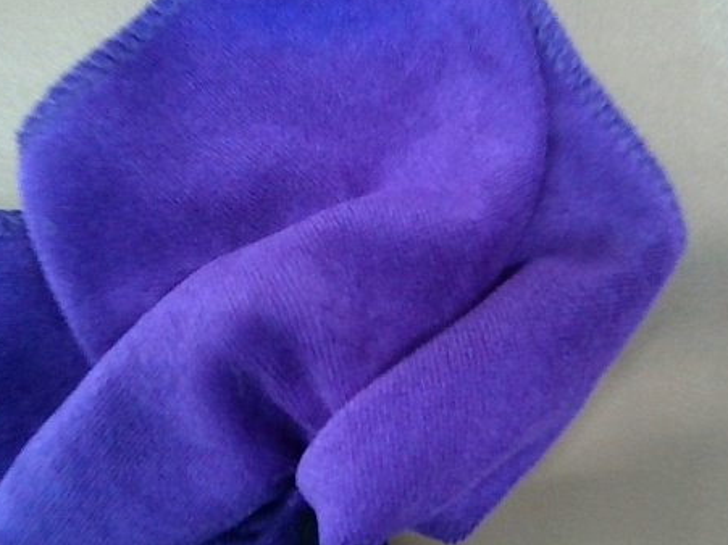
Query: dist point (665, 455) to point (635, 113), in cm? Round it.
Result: 9 centimeters
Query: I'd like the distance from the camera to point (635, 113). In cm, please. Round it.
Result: 15 centimeters
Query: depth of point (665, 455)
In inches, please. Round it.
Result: 6 inches
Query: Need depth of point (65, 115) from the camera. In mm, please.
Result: 153 millimeters
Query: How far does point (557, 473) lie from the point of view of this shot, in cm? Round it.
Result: 16 centimeters
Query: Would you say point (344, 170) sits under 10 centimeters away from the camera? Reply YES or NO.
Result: NO
